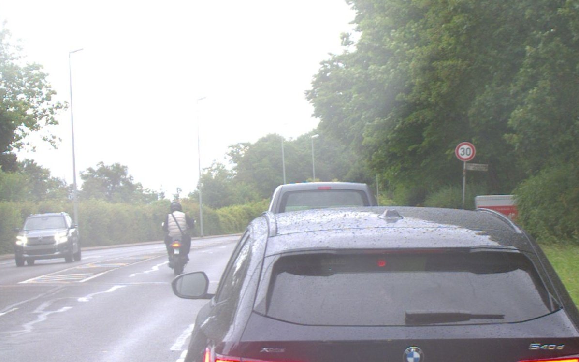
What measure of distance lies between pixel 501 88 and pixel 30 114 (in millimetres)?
39248

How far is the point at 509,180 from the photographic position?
55031 mm

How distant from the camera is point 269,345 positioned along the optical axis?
616 centimetres

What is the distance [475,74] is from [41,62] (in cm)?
4082

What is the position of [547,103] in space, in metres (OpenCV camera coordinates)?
(4.17, -1.24, 26.95)

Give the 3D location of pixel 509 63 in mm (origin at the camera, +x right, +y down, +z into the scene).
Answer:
(4297, -2276, 32576)

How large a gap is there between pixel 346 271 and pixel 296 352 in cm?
36

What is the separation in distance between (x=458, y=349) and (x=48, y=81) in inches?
2633

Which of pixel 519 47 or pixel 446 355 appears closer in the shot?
pixel 446 355

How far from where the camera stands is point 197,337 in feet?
20.2

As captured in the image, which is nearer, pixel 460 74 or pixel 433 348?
pixel 433 348

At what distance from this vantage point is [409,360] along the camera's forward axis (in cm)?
615

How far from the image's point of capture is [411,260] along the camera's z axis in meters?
6.21

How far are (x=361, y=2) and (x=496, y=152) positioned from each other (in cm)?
1237

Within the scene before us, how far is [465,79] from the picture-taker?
3337 centimetres

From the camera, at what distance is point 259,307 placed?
243 inches

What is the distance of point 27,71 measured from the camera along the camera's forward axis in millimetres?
70045

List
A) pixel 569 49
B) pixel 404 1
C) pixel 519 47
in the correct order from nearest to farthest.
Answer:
1. pixel 569 49
2. pixel 519 47
3. pixel 404 1

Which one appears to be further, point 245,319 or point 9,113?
point 9,113

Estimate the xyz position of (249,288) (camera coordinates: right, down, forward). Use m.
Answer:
(-0.15, 0.40, 6.23)

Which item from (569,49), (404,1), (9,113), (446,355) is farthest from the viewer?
(9,113)

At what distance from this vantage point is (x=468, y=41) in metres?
30.9

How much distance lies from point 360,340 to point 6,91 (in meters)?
60.3
